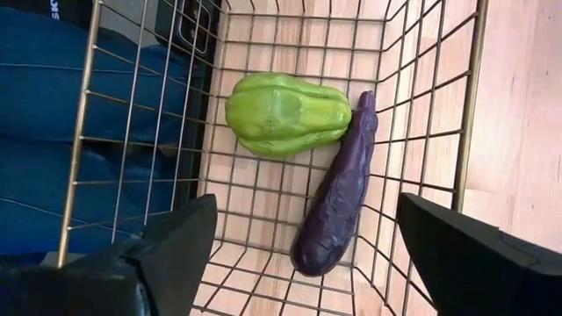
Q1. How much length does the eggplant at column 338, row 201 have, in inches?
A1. 5.6 in

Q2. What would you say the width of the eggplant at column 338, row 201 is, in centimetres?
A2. 3.6 cm

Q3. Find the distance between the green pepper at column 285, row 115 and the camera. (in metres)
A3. 0.220 m

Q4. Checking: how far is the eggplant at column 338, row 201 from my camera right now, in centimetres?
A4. 22.7 cm

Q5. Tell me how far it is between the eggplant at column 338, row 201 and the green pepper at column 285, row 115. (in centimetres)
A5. 8.0 cm

